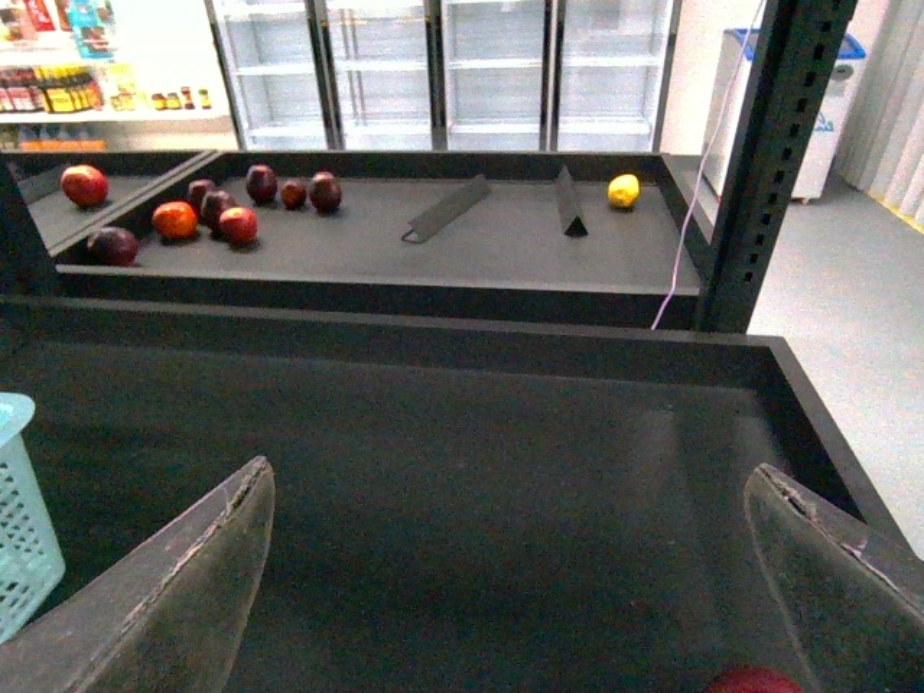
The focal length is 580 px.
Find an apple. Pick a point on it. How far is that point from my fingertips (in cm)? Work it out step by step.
Where the fingertips would meet: pixel (507, 482), depth: about 10.0 cm
Apple: pixel (84, 184), depth: about 139.9 cm
Ahead = object depth - fingertip depth = 139.9 - 10.0 = 129.9 cm
Right of the fingertips: about -93.6 cm
Down from the fingertips: about -43.9 cm
Distance = sqrt(ahead^2 + right^2 + down^2) = sqrt(129.9^2 + (-93.6)^2 + (-43.9)^2) = 166.0 cm
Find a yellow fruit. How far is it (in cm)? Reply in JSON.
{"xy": [624, 188], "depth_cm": 130.1}
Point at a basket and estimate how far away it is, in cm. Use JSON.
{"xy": [31, 555], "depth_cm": 49.2}
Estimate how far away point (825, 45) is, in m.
0.567
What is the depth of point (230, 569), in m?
0.081
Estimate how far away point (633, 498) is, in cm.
62.3
